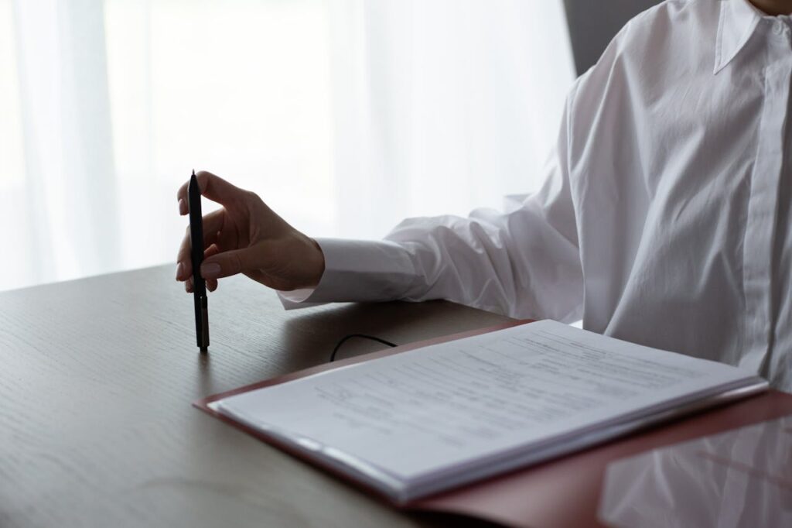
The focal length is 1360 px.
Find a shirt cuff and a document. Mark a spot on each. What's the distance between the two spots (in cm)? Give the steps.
Shirt cuff: at (357, 273), depth ≈ 115.4 cm
Document: at (477, 404), depth ≈ 85.2 cm
Gap in the image plane ≈ 11.5 cm
Depth gap = 115.4 − 85.2 = 30.2 cm
Total distance = √(gap in the image plane² + depth gap²) = √(11.5² + 30.2²) = 32.3 cm
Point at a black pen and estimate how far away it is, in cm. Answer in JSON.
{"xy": [198, 261], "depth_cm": 103.4}
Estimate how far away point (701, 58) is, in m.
1.227
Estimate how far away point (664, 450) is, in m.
0.813
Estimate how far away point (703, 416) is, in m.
0.853
